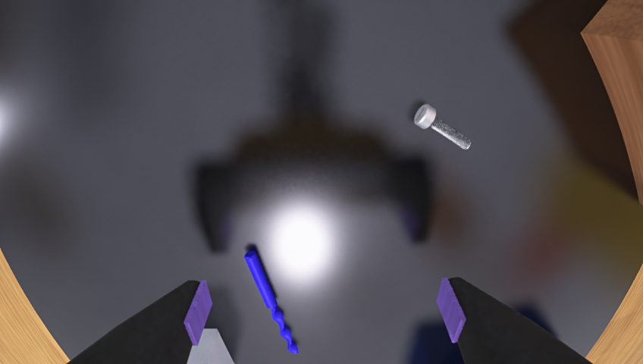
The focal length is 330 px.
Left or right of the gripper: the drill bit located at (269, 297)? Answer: From what I can see, left.
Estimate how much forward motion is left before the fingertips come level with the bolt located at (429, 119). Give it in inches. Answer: The bolt located at (429, 119): 0.4 inches.
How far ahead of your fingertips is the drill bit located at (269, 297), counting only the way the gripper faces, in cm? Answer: Close to 1.1 centimetres.
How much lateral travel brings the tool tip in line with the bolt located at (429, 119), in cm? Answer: Close to 3.2 centimetres right.
